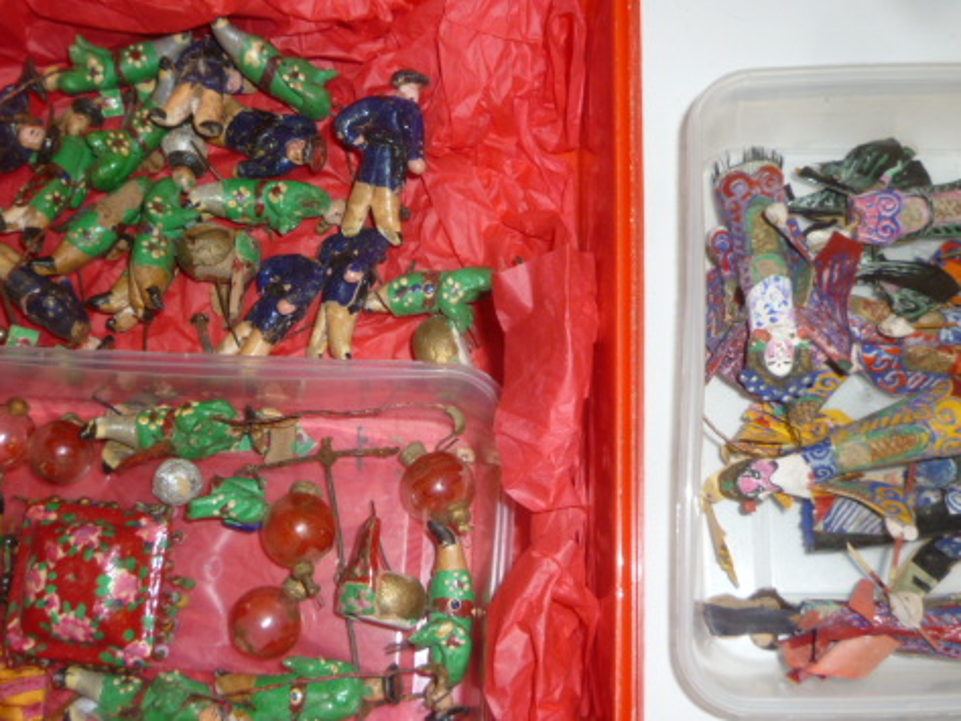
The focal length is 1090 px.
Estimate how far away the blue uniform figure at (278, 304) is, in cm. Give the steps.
Opposite edges: (302, 254), (250, 356)
Actual size ~ 3.6 cm
Size in the image = sqrt((302 - 250)**2 + (356 - 254)**2) = 114 px
Depth = focal length * actual size / size in the image = 1090 * 3.6 / 114 = 34.4 cm
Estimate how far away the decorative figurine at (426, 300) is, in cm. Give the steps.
Opposite edges: (369, 291), (491, 291)
Actual size ~ 3.8 cm
Size in the image = 491 - 369 = 122 px
Depth = focal length * actual size / size in the image = 1090 * 3.8 / 122 = 34.0 cm
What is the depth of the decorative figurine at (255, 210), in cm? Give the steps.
Opposite edges: (187, 204), (344, 207)
Actual size ~ 5.0 cm
Size in the image = sqrt((344 - 187)**2 + (207 - 204)**2) = 157 px
Depth = focal length * actual size / size in the image = 1090 * 5.0 / 157 = 34.7 cm
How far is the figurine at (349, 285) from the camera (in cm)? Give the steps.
Opposite edges: (362, 229), (317, 357)
Actual size ~ 4.3 cm
Size in the image = sqrt((362 - 317)**2 + (357 - 229)**2) = 136 px
Depth = focal length * actual size / size in the image = 1090 * 4.3 / 136 = 34.5 cm
